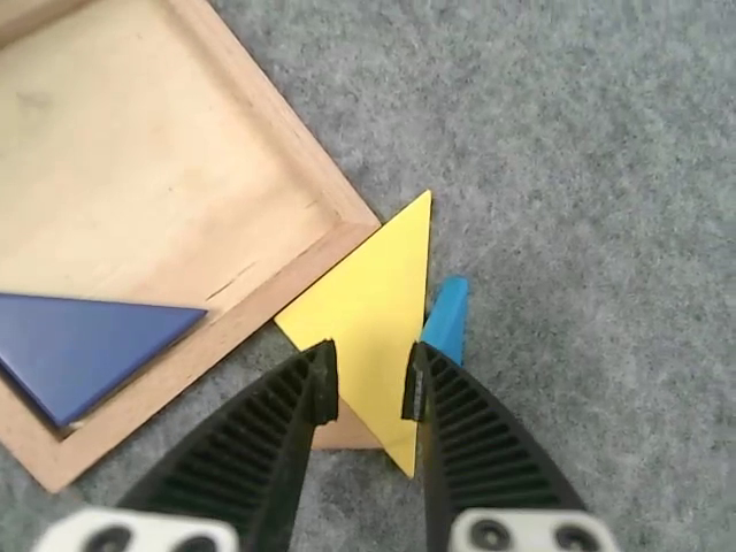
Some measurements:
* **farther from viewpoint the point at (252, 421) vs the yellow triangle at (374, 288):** The yellow triangle at (374, 288).
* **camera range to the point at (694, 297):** 22.1 centimetres.
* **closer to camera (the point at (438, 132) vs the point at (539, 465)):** The point at (539, 465).
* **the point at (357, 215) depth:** 17.3 centimetres.
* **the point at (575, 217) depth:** 20.8 centimetres.
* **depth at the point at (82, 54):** 15.8 centimetres.
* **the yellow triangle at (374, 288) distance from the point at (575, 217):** 9.2 centimetres.
